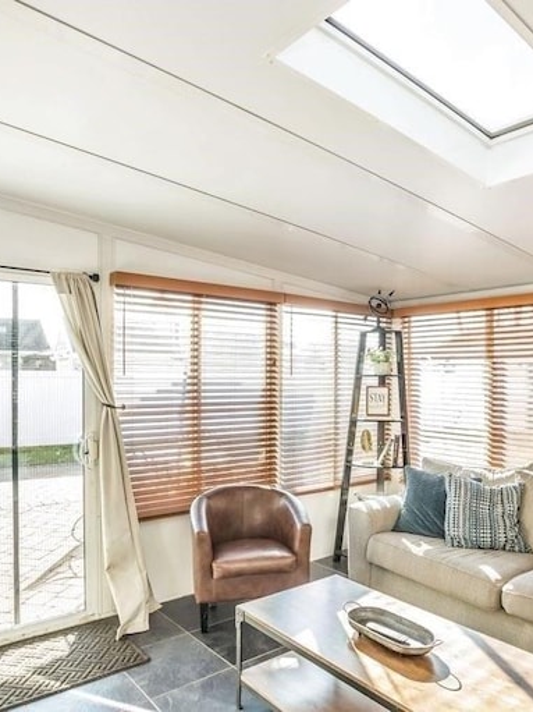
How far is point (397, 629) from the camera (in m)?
2.170
